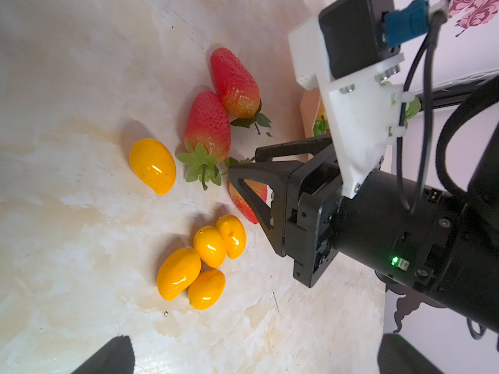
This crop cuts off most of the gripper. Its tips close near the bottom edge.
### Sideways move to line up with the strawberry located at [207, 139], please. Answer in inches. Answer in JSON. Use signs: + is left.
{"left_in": 1.4}

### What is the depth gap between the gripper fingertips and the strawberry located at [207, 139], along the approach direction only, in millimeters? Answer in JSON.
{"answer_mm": 141}

